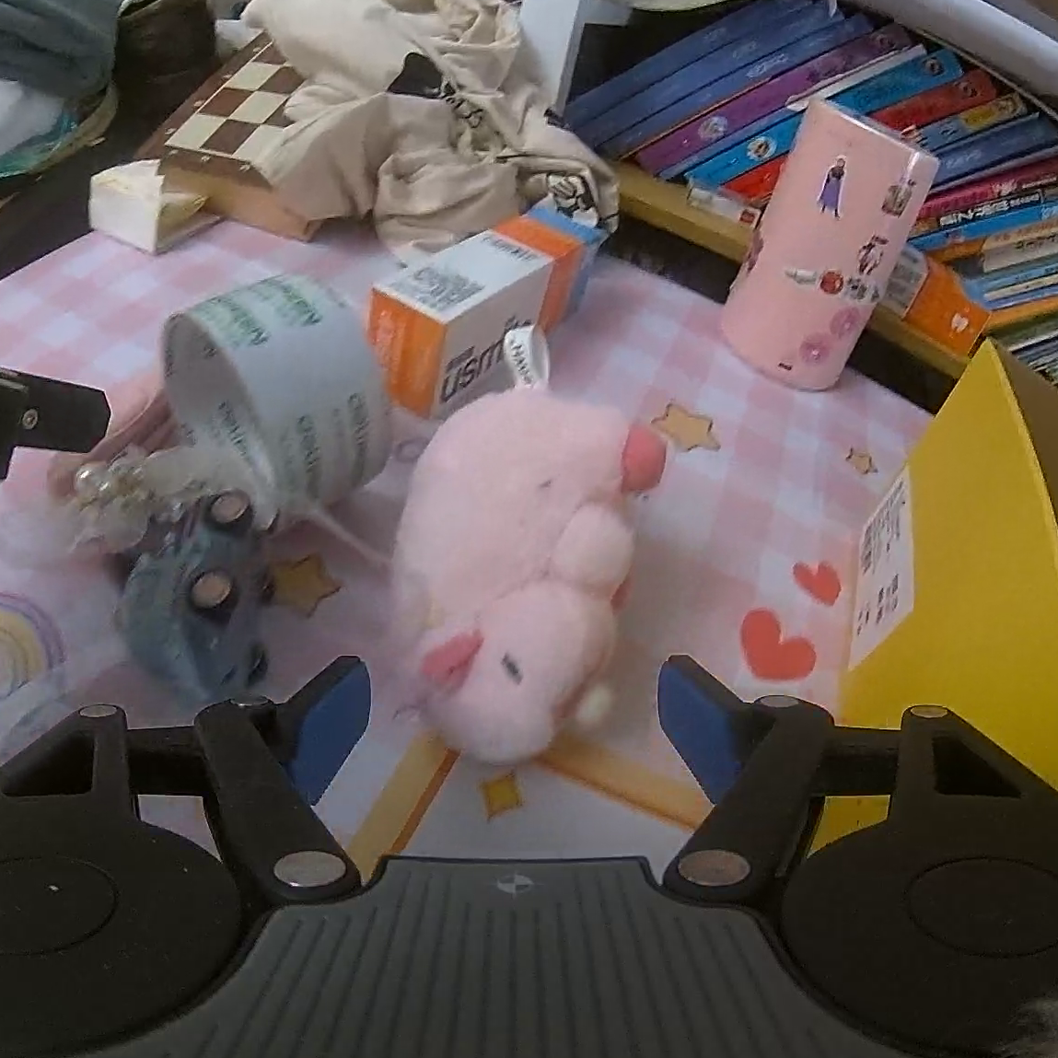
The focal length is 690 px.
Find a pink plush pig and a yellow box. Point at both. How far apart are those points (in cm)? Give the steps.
Pink plush pig: at (525, 575), depth ≈ 18.1 cm
Yellow box: at (1022, 593), depth ≈ 14.3 cm
Difference in the image plane ≈ 13.1 cm
Depth difference = 18.1 - 14.3 = 3.8 cm
Total distance = sqrt(difference in the image plane^2 + depth difference^2) = sqrt(13.1^2 + 3.8^2) = 13.6 cm
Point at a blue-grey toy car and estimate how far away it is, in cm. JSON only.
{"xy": [198, 607], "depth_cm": 16.9}
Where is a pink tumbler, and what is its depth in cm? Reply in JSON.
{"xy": [829, 243], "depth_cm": 32.6}
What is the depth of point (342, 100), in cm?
35.3
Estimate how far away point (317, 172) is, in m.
0.346
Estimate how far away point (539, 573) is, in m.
0.182
